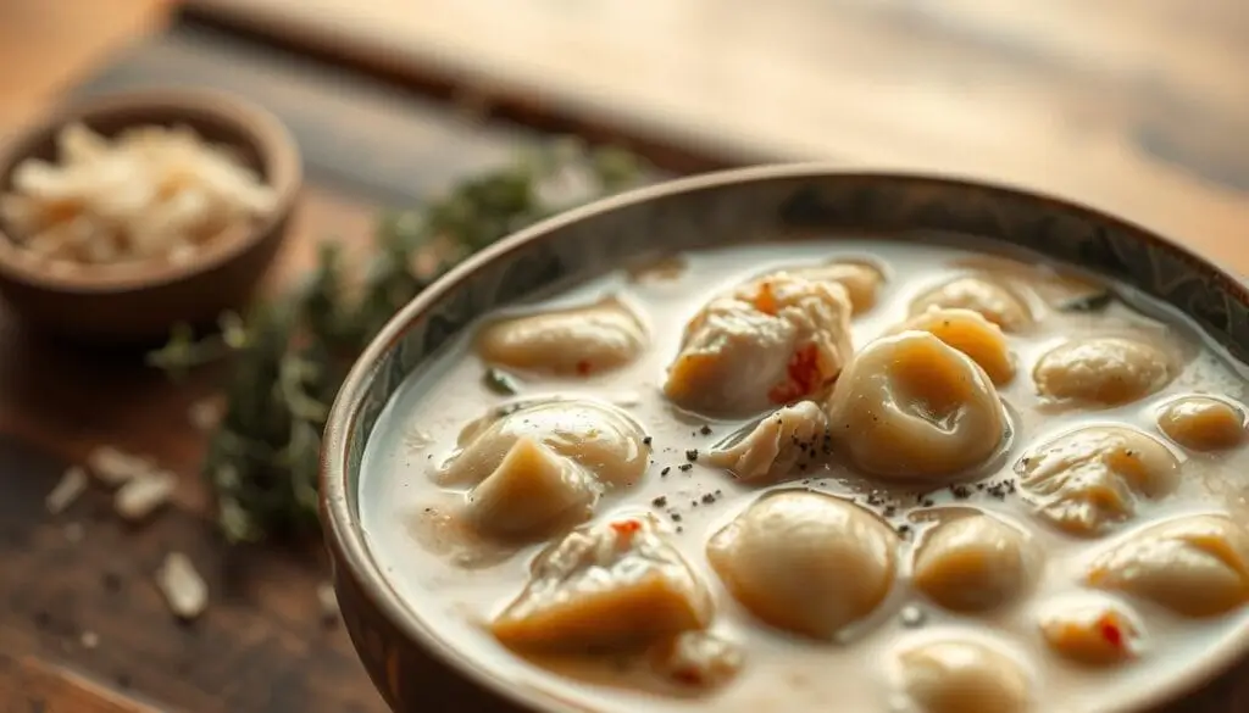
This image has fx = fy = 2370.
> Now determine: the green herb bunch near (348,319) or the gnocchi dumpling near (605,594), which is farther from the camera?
green herb bunch
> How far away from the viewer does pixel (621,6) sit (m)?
0.658
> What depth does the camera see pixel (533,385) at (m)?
0.409
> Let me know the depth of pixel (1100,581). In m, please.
0.360
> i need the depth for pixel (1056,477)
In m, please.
0.374
